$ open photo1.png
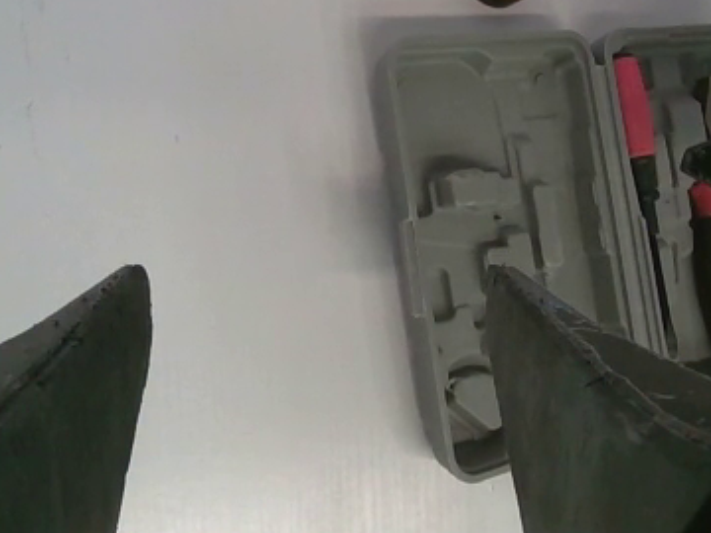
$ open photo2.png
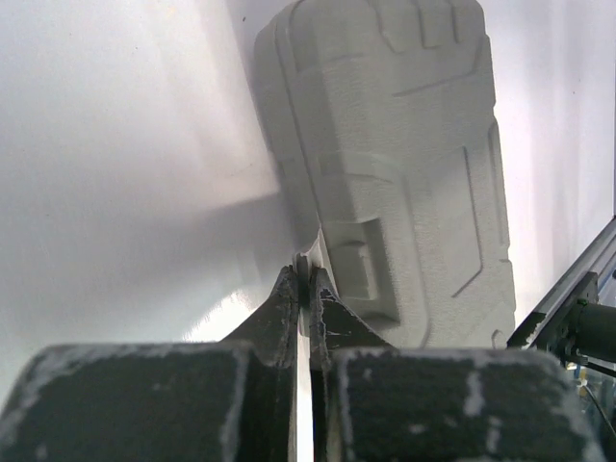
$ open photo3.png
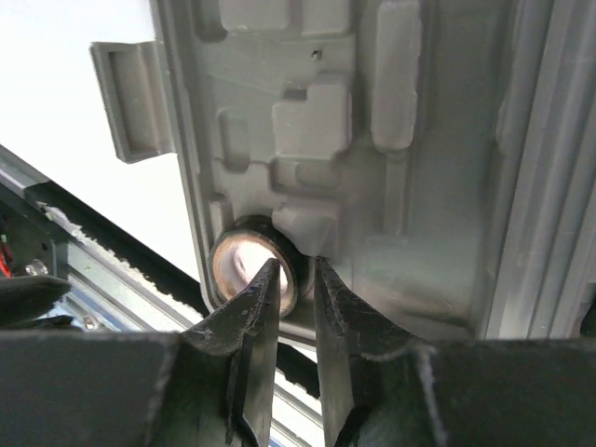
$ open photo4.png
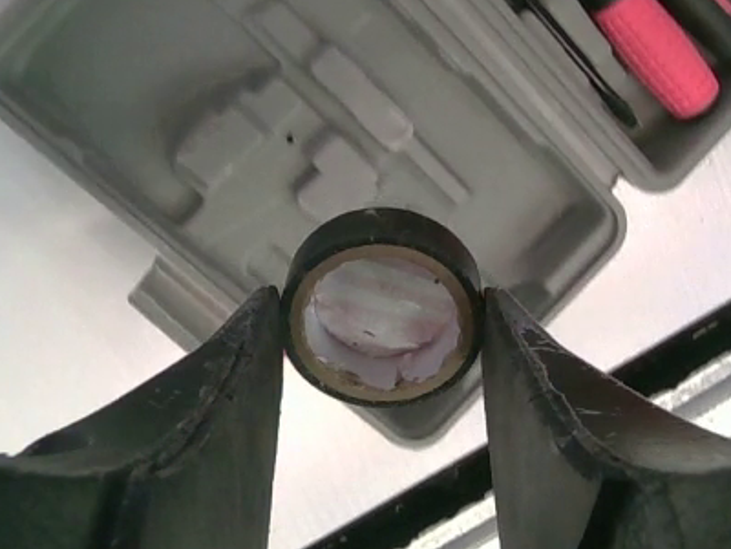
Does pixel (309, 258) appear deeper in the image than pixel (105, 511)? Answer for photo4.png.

yes

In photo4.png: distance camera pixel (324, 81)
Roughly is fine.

9 inches

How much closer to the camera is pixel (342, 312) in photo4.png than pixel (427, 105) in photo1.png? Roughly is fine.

8 inches

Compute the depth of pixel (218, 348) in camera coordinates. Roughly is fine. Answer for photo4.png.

4 inches

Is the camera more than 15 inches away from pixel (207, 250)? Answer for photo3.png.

no

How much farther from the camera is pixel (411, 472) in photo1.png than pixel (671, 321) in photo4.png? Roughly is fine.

3 inches

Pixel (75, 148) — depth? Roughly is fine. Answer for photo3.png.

8 inches

